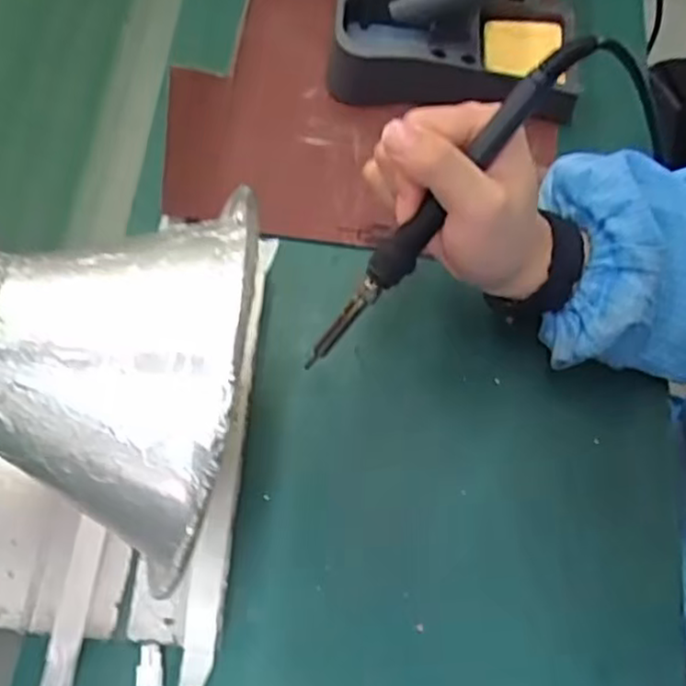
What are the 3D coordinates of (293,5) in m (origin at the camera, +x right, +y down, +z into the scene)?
(-0.037, -0.253, 0.548)

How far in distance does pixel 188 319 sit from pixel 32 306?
0.056m

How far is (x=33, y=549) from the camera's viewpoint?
37.0cm

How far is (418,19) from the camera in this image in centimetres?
48.0

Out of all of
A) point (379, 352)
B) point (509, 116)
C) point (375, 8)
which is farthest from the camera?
point (375, 8)

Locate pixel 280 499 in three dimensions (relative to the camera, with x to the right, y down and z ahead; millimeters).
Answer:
(-35, 89, 395)

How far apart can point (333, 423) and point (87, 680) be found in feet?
0.611

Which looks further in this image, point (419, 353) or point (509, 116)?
point (419, 353)

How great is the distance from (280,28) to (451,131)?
0.817 ft

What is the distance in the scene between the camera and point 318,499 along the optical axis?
403mm

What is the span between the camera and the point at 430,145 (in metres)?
0.321

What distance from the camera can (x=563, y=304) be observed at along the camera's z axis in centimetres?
38.8

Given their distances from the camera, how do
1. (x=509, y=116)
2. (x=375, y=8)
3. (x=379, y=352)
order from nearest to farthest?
1. (x=509, y=116)
2. (x=379, y=352)
3. (x=375, y=8)

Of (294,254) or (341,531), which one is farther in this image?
(294,254)

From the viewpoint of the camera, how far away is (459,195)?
320 mm

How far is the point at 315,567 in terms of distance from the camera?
390mm

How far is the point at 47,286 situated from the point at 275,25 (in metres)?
0.330

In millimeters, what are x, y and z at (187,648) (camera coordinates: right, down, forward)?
(-80, 156, 354)

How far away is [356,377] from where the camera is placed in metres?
0.429

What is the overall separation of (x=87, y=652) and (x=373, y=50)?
15.51 inches

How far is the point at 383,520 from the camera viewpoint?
40.9cm

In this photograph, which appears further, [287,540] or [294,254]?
[294,254]

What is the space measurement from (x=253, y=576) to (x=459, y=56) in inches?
13.85
